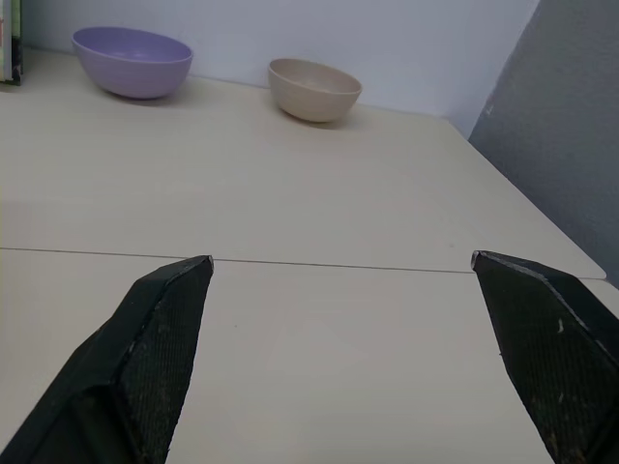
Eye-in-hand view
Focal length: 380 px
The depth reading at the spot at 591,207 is 54.1 cm.
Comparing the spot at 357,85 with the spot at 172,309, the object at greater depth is the spot at 357,85.
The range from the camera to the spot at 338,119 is 61.1 cm.
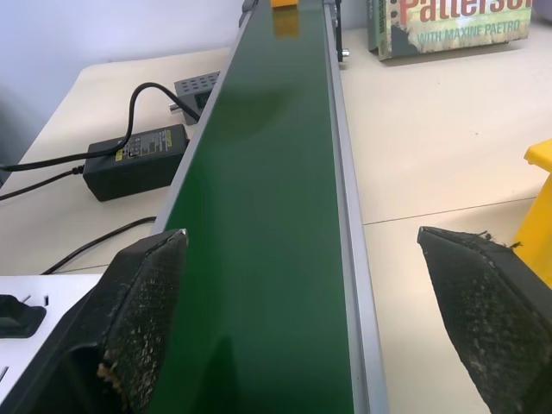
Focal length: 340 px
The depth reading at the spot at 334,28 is 35.8 cm.
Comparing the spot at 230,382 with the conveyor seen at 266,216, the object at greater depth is the conveyor seen at 266,216.
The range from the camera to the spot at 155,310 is 7.4 cm.
